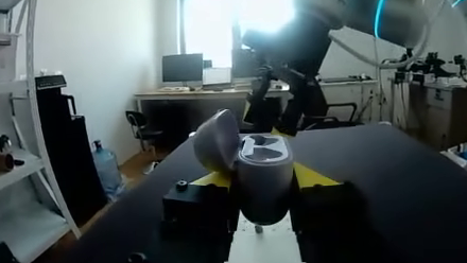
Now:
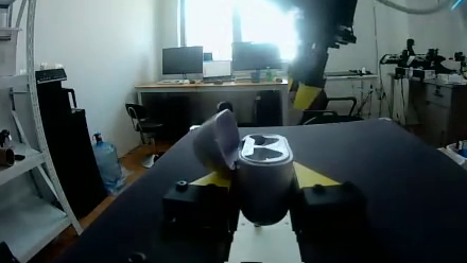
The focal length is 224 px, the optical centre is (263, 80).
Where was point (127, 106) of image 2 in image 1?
[127, 113]
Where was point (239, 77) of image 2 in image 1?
[239, 85]
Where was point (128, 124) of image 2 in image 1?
[128, 132]
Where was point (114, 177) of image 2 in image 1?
[114, 184]
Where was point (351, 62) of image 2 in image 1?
[351, 67]
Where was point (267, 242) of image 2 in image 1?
[267, 248]
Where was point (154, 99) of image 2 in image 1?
[154, 106]
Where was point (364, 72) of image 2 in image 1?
[364, 78]
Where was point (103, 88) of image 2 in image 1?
[103, 95]
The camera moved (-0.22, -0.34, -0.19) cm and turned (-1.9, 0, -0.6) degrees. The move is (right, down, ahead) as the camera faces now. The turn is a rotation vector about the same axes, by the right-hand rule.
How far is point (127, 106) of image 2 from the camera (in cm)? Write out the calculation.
Match in image 1: (127, 113)
Lens distortion: too large to triangulate
Depth by eye ≈ 171.2 cm
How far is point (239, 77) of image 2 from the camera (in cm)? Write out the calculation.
Match in image 1: (239, 85)
Lens distortion: small
With the camera's turn undone = (239, 85) rotated by (1.9, 0, 0.6) degrees = (239, 77)
Disparity in x = 239 - 239 = 0 px, too small to triangulate
Depth by eye ≈ 255.6 cm
